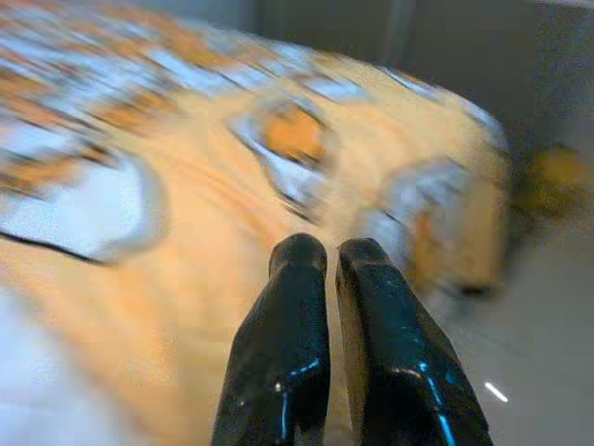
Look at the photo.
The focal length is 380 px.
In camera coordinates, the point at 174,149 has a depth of 40.2 centimeters.
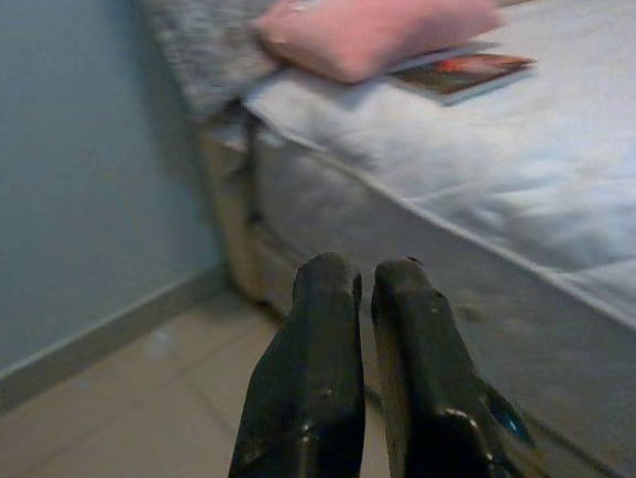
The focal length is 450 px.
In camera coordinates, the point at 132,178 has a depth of 93.4 centimeters.
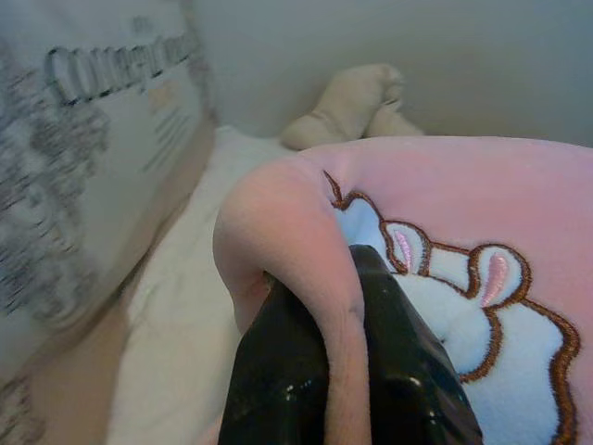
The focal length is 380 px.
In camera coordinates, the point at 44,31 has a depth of 38.4 centimeters.
